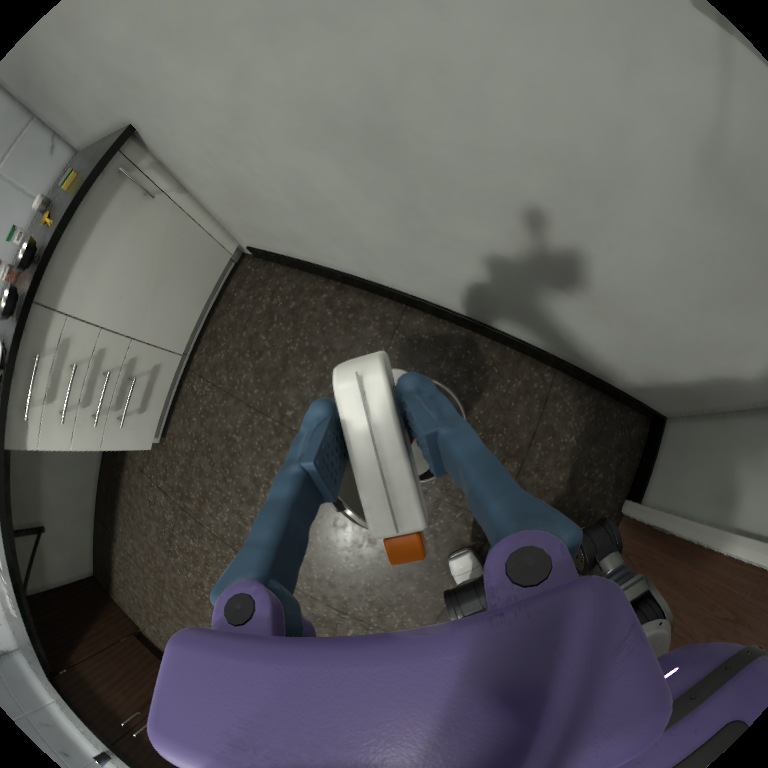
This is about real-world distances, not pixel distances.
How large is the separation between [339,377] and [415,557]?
0.082m

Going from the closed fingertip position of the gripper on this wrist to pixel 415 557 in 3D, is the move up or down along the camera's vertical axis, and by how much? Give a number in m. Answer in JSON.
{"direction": "down", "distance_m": 0.058}

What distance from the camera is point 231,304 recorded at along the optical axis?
1.180 meters

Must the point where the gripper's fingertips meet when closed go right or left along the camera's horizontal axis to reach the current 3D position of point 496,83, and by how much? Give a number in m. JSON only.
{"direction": "right", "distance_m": 0.136}

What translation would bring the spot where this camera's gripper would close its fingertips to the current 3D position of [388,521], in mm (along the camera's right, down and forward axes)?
(6, 41, -25)

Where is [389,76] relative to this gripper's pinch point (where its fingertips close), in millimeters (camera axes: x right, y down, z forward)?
(12, -416, 114)

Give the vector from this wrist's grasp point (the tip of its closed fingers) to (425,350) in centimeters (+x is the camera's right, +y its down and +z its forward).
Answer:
(15.0, -13.0, 90.9)

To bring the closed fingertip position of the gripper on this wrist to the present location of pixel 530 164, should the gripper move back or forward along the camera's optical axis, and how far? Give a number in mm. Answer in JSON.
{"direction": "forward", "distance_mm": 176}

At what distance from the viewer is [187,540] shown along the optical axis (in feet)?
3.471

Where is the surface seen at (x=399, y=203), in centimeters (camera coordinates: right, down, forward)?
(3.2, -36.7, 53.9)

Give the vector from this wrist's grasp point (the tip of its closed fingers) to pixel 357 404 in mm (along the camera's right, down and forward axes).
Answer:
(-6, -5, -15)

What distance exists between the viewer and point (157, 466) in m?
1.127

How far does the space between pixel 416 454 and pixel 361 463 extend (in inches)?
4.65

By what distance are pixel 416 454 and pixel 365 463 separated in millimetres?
118

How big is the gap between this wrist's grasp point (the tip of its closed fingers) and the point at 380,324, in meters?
0.970

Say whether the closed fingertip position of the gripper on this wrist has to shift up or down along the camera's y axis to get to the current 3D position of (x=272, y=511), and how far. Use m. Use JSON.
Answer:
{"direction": "down", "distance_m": 0.026}

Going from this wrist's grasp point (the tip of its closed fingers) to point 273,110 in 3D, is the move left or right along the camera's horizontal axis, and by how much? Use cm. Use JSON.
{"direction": "left", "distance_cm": 19.1}

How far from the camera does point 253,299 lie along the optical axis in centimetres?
116.7

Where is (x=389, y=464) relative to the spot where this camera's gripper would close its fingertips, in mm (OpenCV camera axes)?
(7, 18, -21)

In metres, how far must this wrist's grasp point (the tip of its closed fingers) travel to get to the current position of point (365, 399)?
0.017
